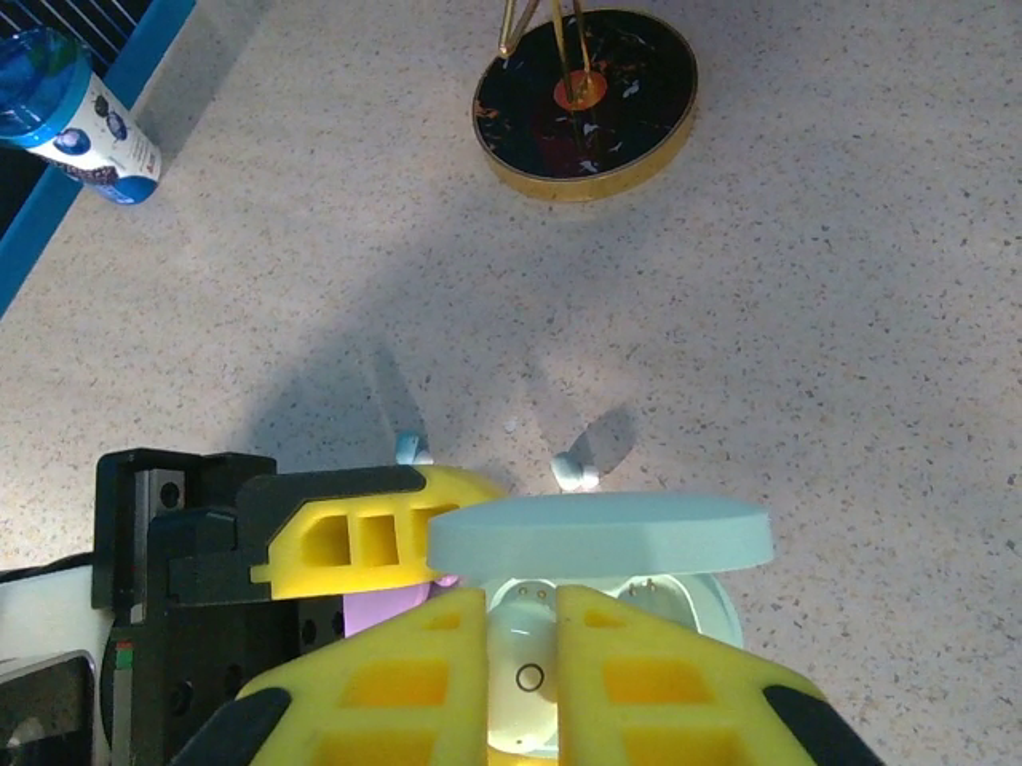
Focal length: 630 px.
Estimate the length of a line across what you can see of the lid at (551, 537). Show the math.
True size ≈ 5.4 cm
Edge pixels: (429, 541), (769, 530)
Apparent size = √((769 − 429)² + (541 − 530)²) = 340 px
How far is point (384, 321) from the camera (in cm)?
42.1
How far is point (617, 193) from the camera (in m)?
0.412
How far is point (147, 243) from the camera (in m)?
0.506
